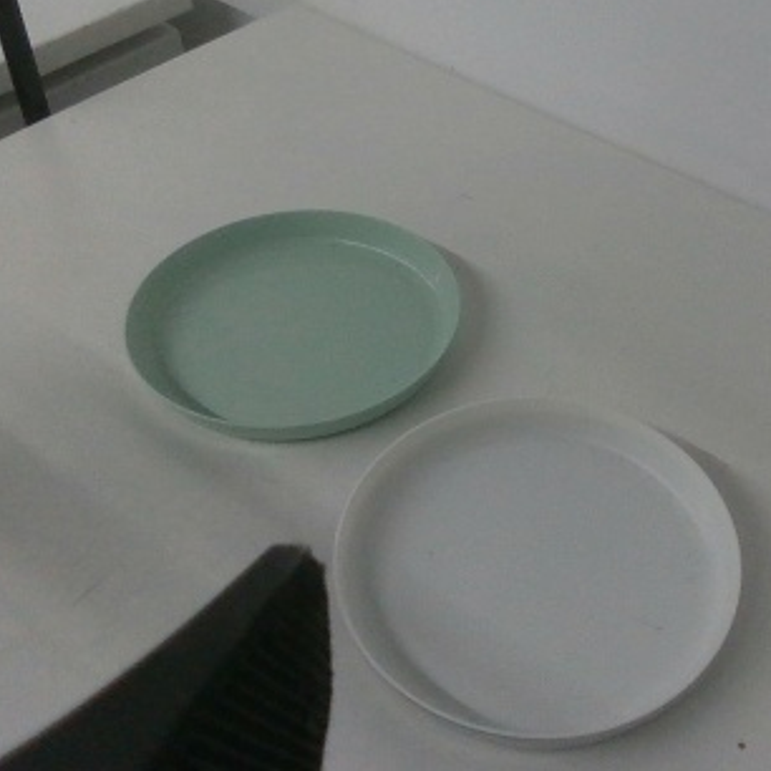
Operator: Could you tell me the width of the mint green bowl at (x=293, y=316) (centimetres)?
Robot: Around 18.5 centimetres
